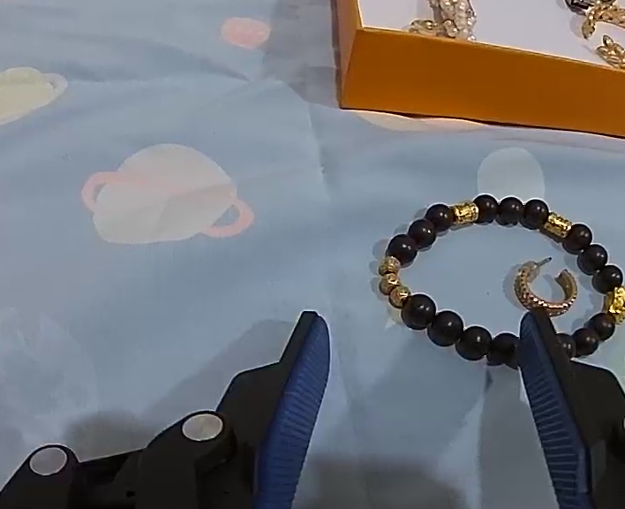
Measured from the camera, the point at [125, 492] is 7.8 cm away.
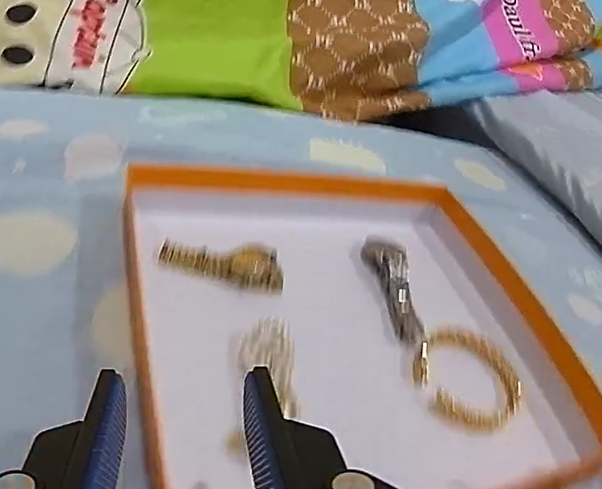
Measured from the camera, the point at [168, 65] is 42.6 cm away.
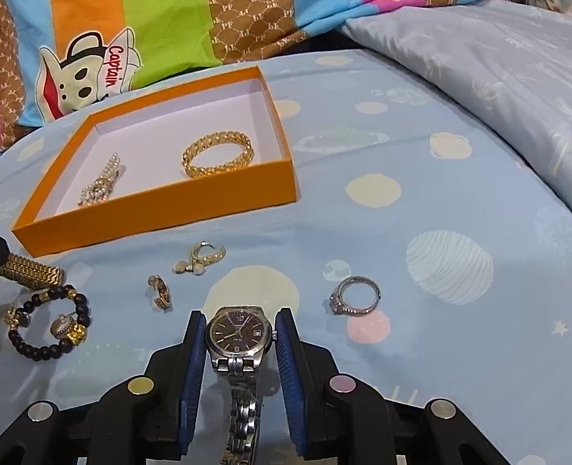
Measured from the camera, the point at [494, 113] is 22.9 cm away.
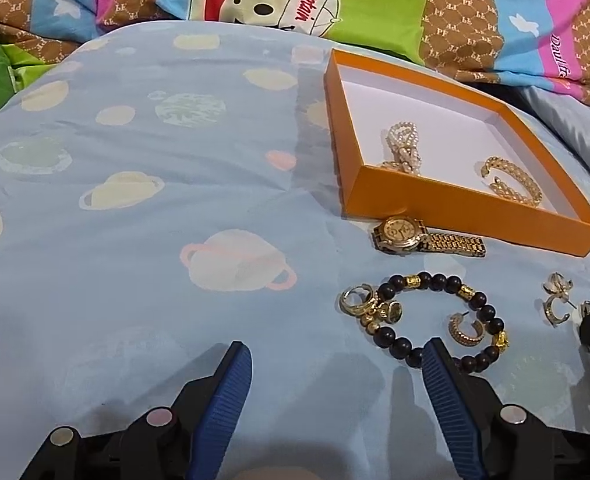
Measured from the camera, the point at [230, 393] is 9.6 cm away.
